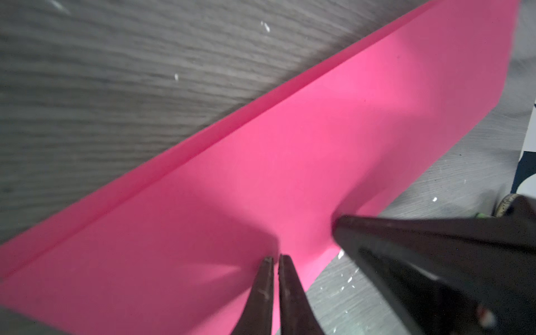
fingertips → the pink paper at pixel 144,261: 5.7 centimeters.
